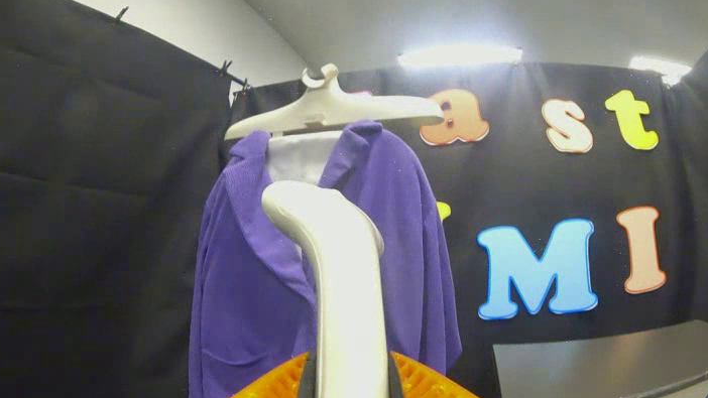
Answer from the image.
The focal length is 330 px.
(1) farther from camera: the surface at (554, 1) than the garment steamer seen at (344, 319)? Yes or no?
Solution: Yes
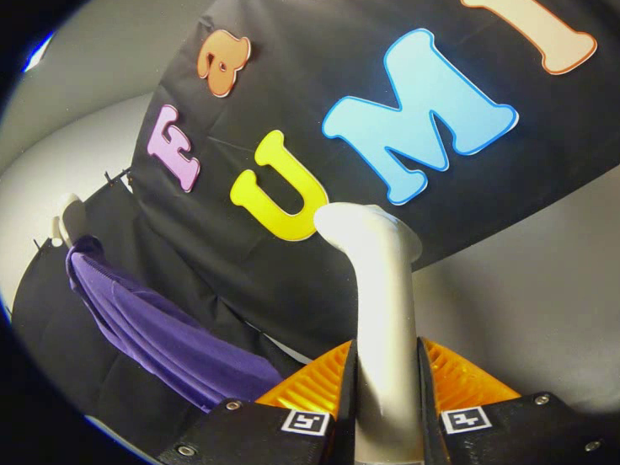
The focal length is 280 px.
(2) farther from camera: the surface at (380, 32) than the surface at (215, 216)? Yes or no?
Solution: No
